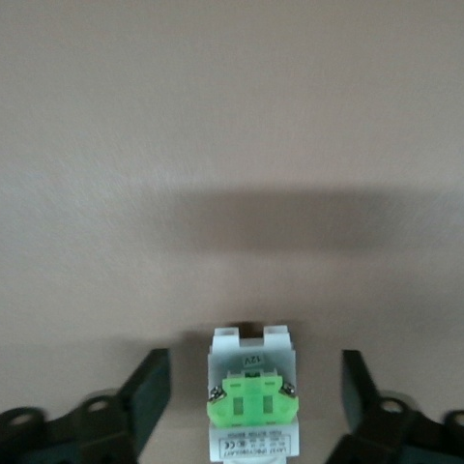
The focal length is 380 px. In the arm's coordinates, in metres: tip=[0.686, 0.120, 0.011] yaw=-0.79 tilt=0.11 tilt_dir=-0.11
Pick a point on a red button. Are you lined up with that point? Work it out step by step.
Red button: pixel (253, 400)
Going straight down, the gripper lands at: (255, 377)
Gap right in the image ≈ -0.001 m
Gap up in the image ≈ -0.005 m
Image right, in the arm's axes = (cos(yaw), sin(yaw)) = (cos(-0.79), sin(-0.79)) = (0.704, -0.710)
Image up, in the arm's axes = (-sin(yaw), cos(yaw)) = (0.710, 0.704)
Move = gap right * image right + gap up * image up = -0.001 * (0.704, -0.710) + (-0.005) * (0.710, 0.704) = (-0.004, -0.003) m
Target = tip + move = (0.686, 0.120) + (-0.004, -0.003) = (0.682, 0.117) m
Length of the move = sqrt((-0.004)^2 + (-0.003)^2) = 0.005 m
Lined up (within 0.02 m)? 0.005 < 0.02, so yes
